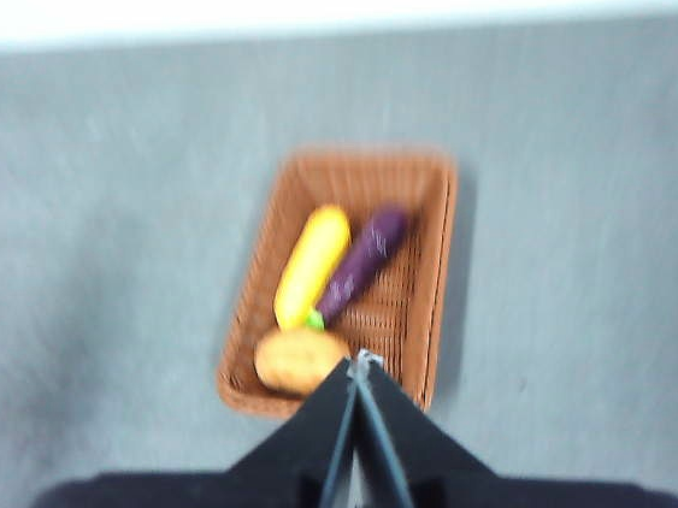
Give me the difference in range between the yellow corn cob at pixel 311,264 and the point at 413,442, the first being farther. Measure in m. Return JSON. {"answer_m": 0.454}
Give me the difference in range between the point at 618,263 and the point at 676,401, the first being farther. Measure in m. Return JSON. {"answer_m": 0.080}
Give me the difference in range between the point at 656,199 and the brown potato at pixel 296,359, the first being farther. Measure in m. Return JSON. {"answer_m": 0.099}
Give me the difference in range between the point at 80,301 and the point at 422,448, the first being farther. Measure in m. Return JSON. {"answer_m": 0.551}
Give me the difference in range between the point at 661,28 and the purple eggplant at pixel 364,261, the first being farther. Measure in m. Return JSON. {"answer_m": 0.165}
distance the yellow corn cob at pixel 311,264 and the point at 618,263
Measure in m. Return JSON. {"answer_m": 0.311}
